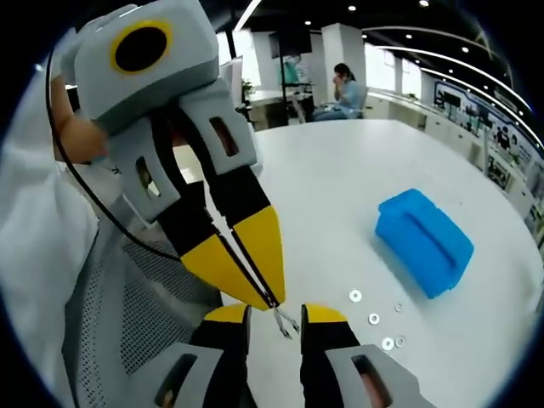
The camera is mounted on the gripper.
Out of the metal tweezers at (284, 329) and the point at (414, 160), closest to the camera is the metal tweezers at (284, 329).
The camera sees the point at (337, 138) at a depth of 577 millimetres.
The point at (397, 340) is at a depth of 141 millimetres.
